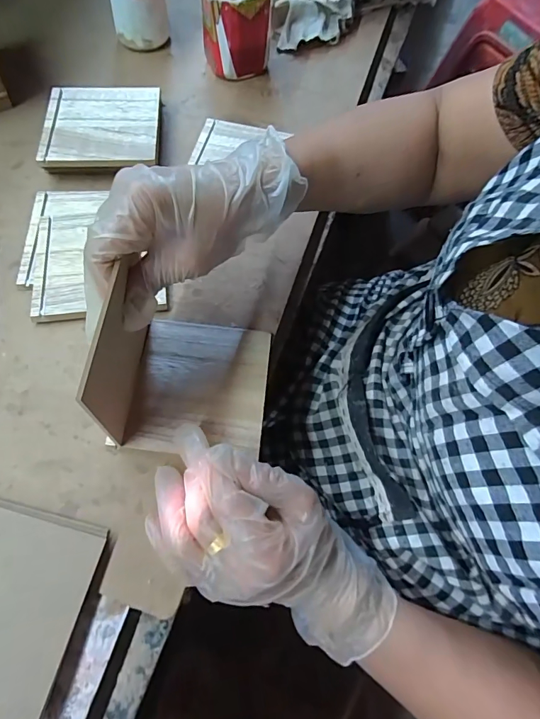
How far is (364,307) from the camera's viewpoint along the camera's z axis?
0.440 metres

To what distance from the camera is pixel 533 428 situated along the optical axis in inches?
7.66

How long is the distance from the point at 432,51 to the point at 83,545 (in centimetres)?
227.8

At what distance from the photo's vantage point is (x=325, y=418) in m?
0.368

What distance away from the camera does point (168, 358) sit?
31.1cm

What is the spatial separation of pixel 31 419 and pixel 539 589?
312 mm

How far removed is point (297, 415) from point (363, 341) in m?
0.090

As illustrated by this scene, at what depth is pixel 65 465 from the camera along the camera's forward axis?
0.904 ft

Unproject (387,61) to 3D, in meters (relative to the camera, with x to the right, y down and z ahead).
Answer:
(0.142, -0.366, 0.504)

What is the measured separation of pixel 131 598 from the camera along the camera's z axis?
0.821 feet

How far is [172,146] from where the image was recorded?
0.403 meters

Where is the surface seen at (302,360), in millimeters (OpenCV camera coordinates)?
(30, 1, 404)

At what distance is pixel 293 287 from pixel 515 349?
0.198m

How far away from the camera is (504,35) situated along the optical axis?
0.931m

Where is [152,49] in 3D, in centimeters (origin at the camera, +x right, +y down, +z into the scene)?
(-14.1, -36.7, 46.2)

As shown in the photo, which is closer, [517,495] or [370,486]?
[517,495]

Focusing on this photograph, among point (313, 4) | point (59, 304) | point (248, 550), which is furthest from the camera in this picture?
point (313, 4)

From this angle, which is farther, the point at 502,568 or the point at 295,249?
the point at 295,249

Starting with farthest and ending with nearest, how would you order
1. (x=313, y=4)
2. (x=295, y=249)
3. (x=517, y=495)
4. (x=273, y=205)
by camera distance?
1. (x=313, y=4)
2. (x=295, y=249)
3. (x=273, y=205)
4. (x=517, y=495)

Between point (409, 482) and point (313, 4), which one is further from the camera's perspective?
point (313, 4)

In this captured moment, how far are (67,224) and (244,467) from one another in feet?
0.874

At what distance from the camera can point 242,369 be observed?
313 millimetres

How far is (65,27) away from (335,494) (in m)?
0.613
